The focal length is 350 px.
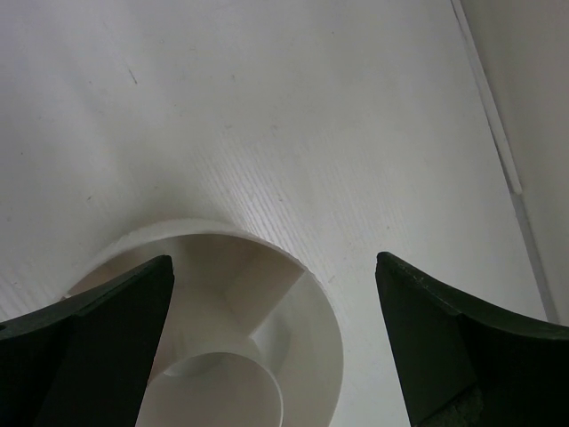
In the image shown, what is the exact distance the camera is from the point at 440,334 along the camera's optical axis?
0.087 meters

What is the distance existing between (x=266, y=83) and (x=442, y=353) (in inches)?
8.59

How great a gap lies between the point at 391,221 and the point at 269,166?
11.8cm

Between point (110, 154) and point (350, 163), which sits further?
point (350, 163)

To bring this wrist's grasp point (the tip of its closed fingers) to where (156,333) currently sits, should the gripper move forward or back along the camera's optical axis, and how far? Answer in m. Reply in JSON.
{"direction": "back", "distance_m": 0.018}

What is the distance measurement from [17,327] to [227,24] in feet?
0.746

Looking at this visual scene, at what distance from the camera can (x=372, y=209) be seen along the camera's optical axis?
0.294 m

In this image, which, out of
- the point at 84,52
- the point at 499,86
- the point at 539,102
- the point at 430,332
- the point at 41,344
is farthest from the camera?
the point at 499,86

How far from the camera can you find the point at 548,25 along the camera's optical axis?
0.897 ft

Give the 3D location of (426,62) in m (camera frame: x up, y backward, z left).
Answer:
(0.133, -0.302, -0.121)

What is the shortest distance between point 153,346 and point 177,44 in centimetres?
19.2

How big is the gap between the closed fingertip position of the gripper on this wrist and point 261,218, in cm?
11.4

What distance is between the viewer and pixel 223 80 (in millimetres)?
243

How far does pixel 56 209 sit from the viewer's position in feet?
0.700

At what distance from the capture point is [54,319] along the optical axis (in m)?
0.081

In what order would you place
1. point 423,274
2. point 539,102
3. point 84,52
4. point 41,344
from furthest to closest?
point 539,102 > point 84,52 > point 423,274 > point 41,344

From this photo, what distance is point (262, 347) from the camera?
26.0cm

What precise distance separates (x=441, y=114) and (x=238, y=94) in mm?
184

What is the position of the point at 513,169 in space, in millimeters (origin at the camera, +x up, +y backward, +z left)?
(47, -354, -231)

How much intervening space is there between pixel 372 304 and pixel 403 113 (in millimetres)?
165

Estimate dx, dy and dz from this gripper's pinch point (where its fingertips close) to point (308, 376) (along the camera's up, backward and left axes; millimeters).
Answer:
(-71, -47, -18)

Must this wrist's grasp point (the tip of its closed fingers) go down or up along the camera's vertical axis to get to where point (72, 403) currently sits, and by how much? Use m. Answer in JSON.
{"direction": "down", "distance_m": 0.024}

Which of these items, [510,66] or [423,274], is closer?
[423,274]

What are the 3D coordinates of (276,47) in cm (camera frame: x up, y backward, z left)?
(12.2, -25.3, 0.7)

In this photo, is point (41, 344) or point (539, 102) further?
point (539, 102)

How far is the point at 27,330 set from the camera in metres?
0.074

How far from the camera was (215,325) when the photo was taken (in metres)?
0.161
